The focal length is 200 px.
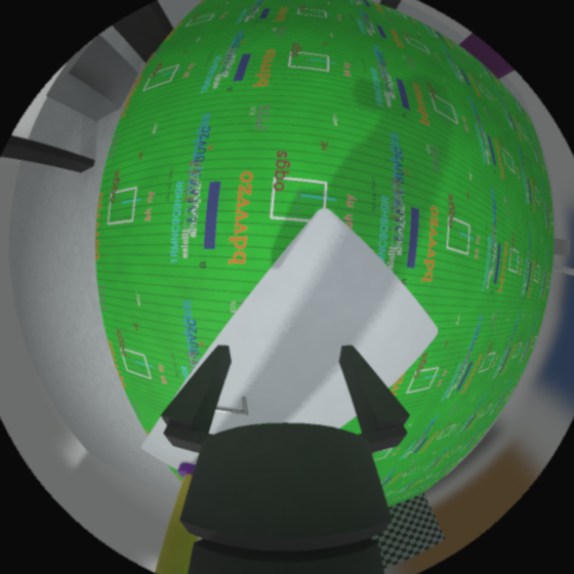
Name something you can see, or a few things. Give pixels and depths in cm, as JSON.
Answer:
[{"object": "hex key", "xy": [236, 411], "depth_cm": 19.6}]

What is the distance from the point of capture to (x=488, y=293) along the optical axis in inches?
7.00

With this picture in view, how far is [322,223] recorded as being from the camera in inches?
6.22

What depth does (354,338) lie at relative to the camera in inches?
7.14

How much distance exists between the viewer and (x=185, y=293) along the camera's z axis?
16.8cm

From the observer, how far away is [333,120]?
136 mm

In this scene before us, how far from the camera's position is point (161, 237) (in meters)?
0.156

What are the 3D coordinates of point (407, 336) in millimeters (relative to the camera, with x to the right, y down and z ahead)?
(133, 55, 184)

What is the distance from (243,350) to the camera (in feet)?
0.594

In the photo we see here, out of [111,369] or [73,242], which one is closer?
[73,242]

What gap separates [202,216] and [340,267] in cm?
13.0

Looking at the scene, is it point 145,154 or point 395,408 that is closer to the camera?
point 395,408

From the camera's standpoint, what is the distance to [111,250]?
0.156m

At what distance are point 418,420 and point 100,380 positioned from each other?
83.34 inches

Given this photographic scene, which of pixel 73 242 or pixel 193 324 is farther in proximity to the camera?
pixel 73 242

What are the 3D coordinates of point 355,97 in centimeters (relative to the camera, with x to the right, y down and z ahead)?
(7.2, -19.9, 12.8)

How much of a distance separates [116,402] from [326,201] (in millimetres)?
2150

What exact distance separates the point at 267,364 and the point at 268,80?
301 mm
